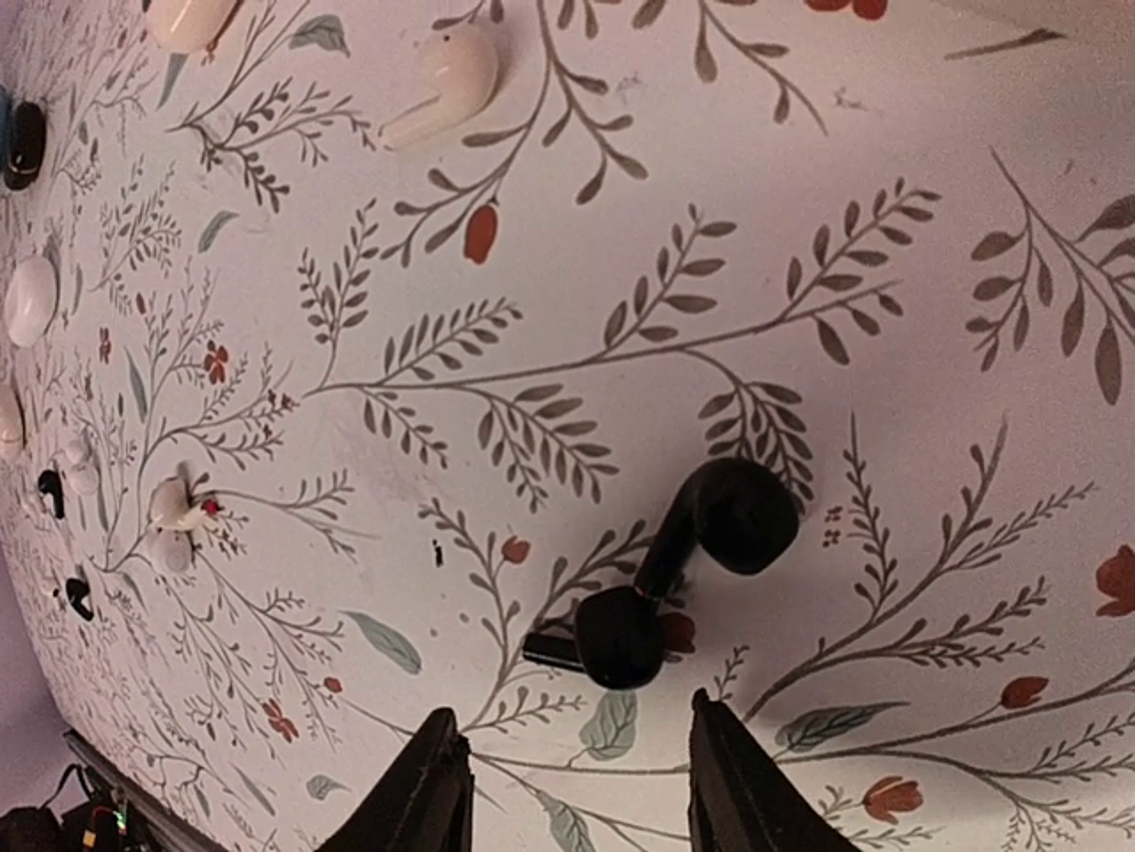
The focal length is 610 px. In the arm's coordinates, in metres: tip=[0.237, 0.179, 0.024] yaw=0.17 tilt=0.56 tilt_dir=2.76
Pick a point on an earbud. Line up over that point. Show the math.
Earbud: pixel (735, 510)
Where the gripper would land: (621, 681)
Offset right in the picture ≈ 0.022 m
Offset up in the picture ≈ 0.041 m
Picture right, in the arm's axes = (cos(yaw), sin(yaw)) = (cos(0.17), sin(0.17)) = (0.986, 0.169)
Picture up, in the arm's axes = (-sin(yaw), cos(yaw)) = (-0.169, 0.986)
Move = offset right × picture right + offset up × picture up = 0.022 × (0.986, 0.169) + 0.041 × (-0.169, 0.986) = (0.015, 0.044) m
New position = tip + move = (0.237, 0.179) + (0.015, 0.044) = (0.252, 0.223) m
Length of the move = √(0.015² + 0.044²) = 0.046 m
Already lined up (within 0.02 m)? 0.046 ≥ 0.02, so no
